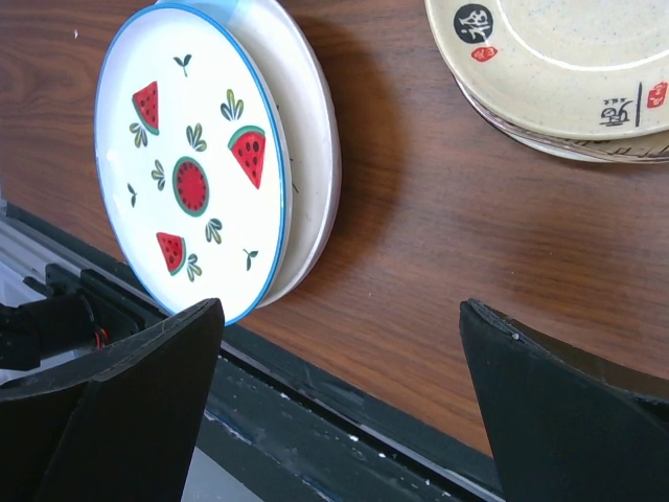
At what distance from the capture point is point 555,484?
83mm

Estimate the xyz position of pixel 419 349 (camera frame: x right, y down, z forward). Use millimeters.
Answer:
(48, 58, 257)

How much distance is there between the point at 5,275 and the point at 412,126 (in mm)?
668

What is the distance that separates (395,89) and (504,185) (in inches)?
3.27

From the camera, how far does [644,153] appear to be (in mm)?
155

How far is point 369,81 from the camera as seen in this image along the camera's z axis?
0.799 ft

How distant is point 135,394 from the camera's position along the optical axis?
3.45 inches

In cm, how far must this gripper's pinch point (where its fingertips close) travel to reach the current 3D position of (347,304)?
13.3

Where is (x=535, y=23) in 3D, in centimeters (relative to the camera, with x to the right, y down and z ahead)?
(8.3, -10.1, 17.5)

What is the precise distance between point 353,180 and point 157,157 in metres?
0.15

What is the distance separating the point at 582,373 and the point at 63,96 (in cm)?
53.8

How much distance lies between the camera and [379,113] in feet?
0.80

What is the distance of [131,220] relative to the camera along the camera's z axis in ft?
1.09

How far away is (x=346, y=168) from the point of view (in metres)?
0.26

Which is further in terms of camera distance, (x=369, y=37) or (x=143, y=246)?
(x=143, y=246)

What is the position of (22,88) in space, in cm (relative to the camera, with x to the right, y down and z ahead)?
(-38.3, -20.2, 48.5)

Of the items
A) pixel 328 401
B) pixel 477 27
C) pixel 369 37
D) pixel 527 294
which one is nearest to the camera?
pixel 477 27

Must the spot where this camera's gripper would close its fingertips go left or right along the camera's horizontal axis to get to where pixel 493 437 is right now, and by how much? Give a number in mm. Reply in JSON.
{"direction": "right", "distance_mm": 45}

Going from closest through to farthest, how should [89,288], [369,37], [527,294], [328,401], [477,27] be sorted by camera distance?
[477,27]
[527,294]
[369,37]
[328,401]
[89,288]

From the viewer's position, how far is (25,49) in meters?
0.47

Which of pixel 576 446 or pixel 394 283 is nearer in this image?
pixel 576 446

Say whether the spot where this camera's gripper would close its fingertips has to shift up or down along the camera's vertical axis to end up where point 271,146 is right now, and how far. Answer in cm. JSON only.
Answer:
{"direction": "up", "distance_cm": 7.8}

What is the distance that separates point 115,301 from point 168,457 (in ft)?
1.30

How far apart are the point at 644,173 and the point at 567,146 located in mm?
43

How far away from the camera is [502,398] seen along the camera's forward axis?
4.33 inches

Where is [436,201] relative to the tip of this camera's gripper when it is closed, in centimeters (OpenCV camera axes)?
(5.5, -5.0, 8.5)

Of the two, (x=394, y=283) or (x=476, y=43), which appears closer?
(x=476, y=43)
